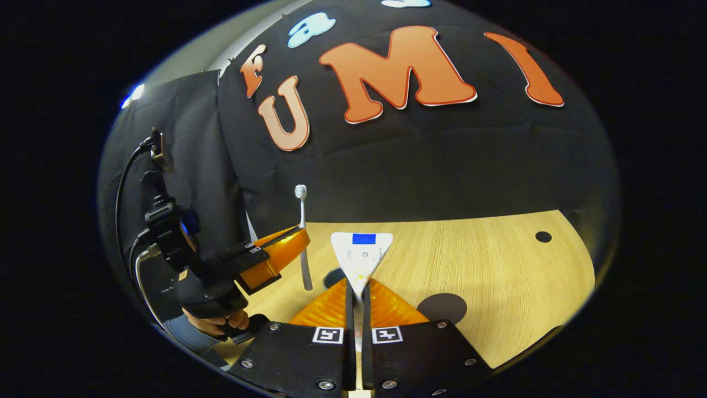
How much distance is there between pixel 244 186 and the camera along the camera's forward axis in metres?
0.860

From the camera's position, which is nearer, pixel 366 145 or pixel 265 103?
pixel 366 145

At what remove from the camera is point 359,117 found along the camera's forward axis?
1.536 ft

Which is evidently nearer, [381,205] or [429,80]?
[429,80]

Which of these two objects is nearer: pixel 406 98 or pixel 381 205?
pixel 406 98

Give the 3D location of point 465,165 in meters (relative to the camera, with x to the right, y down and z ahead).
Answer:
(0.301, -0.118, 0.408)

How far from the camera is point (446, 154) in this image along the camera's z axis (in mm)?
419

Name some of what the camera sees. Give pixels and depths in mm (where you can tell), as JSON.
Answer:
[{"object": "toothbrush", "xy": [306, 271]}, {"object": "toothpaste tube", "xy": [362, 254], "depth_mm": 135}, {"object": "dark round coaster", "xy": [442, 307], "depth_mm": 248}, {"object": "desktop", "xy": [485, 276], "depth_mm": 273}]

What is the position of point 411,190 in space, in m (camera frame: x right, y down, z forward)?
(0.178, -0.046, 0.538)

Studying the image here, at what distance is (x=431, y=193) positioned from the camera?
0.511m

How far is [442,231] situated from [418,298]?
10.94 inches

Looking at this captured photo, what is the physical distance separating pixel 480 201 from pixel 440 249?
21.3 centimetres

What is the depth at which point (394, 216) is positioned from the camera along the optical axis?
619 millimetres

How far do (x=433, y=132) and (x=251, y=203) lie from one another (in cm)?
95.8

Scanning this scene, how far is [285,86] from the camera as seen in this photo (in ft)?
1.660

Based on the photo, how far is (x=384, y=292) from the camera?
0.113 m

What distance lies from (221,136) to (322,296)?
111.9 centimetres

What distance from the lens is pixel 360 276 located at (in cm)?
12.4
